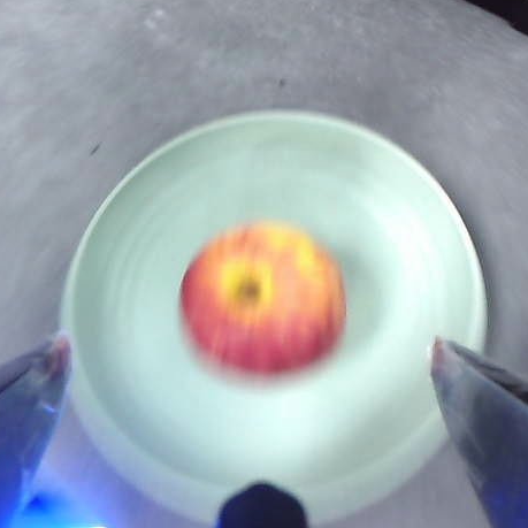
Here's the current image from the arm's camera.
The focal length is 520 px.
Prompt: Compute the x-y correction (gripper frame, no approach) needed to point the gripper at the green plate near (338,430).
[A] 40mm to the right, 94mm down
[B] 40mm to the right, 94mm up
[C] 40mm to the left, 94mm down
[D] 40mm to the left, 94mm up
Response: [A]

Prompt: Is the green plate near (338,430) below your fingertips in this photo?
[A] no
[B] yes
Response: [B]

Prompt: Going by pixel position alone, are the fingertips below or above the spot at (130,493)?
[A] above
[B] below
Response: [A]

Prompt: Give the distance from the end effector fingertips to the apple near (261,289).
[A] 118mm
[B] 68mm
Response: [B]

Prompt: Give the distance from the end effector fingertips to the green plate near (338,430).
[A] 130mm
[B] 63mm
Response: [A]

